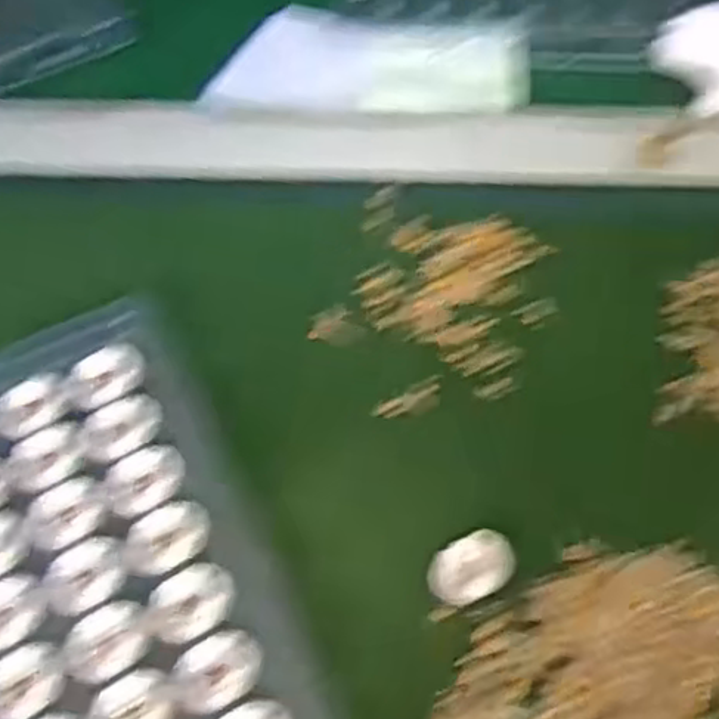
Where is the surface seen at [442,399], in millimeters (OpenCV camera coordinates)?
(35, 17, 432)

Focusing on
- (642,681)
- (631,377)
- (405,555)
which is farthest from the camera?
(631,377)

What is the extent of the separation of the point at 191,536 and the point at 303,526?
1.70 inches

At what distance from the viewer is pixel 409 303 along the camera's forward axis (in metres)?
0.459

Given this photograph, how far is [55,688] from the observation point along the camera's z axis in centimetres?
37.1

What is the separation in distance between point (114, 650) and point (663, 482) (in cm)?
22.1

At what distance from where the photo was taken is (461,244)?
47.2 cm

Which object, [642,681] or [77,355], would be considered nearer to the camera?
[642,681]

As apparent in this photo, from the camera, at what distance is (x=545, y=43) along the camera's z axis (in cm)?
55.0

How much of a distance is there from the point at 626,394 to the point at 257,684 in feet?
0.620

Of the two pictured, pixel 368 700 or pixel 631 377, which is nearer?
pixel 368 700

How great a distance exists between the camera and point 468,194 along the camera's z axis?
0.492 meters

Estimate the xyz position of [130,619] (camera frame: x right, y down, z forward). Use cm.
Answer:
(-8.3, 9.5, 38.1)

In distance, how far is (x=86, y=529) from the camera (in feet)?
1.327

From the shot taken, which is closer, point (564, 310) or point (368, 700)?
point (368, 700)

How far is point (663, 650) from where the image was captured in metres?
0.352

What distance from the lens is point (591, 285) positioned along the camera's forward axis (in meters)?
0.454

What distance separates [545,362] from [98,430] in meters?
0.190

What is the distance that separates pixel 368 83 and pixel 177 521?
27.8cm

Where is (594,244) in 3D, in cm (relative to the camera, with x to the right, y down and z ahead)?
(10.8, -5.3, 46.5)

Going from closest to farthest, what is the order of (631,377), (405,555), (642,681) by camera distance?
(642,681)
(405,555)
(631,377)

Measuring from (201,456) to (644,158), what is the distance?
0.873 feet

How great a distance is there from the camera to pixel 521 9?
0.580 metres
